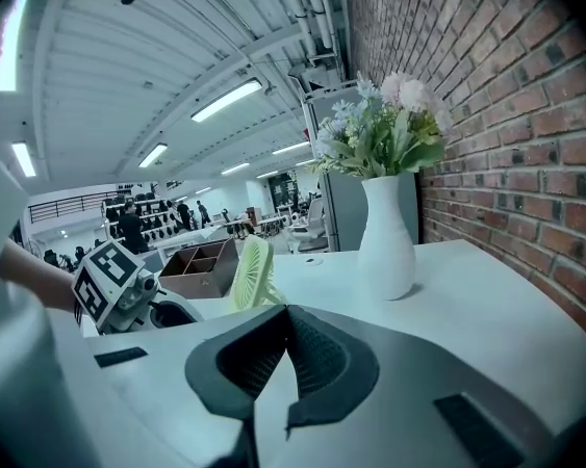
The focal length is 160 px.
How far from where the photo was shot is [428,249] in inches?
14.64

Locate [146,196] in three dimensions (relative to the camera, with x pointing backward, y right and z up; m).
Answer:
(-3.513, -4.272, 1.086)

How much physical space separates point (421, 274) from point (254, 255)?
0.34 metres

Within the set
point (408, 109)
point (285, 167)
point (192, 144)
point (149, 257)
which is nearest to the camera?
point (408, 109)

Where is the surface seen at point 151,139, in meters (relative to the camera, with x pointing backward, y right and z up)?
(-2.201, -2.826, 1.879)

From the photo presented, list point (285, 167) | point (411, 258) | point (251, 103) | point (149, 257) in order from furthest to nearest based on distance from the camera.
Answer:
point (285, 167), point (251, 103), point (149, 257), point (411, 258)

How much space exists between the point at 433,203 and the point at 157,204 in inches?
226.48

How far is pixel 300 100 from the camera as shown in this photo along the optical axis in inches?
98.84

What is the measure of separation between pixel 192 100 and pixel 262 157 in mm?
2522

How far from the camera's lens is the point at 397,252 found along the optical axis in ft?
0.72

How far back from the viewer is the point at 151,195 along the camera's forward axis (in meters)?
3.68

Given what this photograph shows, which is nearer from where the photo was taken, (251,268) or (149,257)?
(251,268)

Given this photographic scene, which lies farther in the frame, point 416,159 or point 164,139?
point 164,139

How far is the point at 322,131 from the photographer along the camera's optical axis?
8.69 inches

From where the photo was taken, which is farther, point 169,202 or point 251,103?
point 169,202

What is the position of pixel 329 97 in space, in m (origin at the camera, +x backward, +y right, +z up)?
(-0.720, 0.215, 0.778)

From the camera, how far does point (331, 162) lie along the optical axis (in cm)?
22.1

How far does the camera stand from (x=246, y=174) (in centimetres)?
414.4

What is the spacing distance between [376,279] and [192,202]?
514.7 cm

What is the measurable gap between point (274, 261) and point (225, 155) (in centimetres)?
437.0

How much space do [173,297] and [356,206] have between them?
0.89 m

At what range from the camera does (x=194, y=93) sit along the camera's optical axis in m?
1.50

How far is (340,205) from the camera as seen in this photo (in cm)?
87.6
